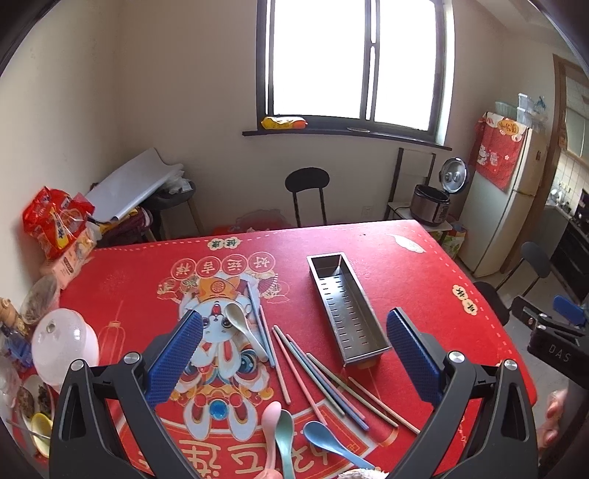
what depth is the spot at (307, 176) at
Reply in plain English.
Estimated at 1.102 m.
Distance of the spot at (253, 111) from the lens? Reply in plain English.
Roughly 1.090 m.
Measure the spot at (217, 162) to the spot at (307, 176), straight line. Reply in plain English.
It's about 0.542 m.
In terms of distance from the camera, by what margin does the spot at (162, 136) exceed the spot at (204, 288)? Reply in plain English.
Estimated 0.517 m.
